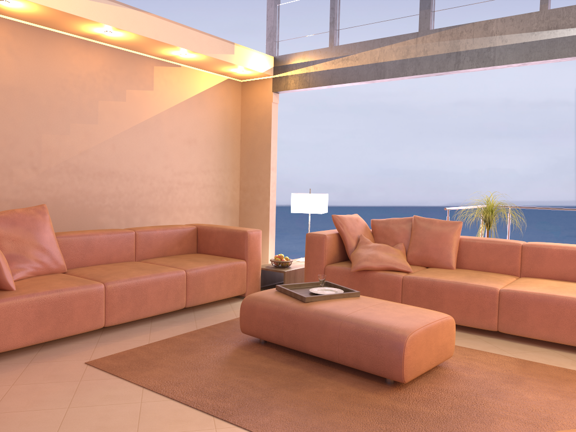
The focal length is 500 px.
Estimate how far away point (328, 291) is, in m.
3.464
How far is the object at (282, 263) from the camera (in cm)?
509.2
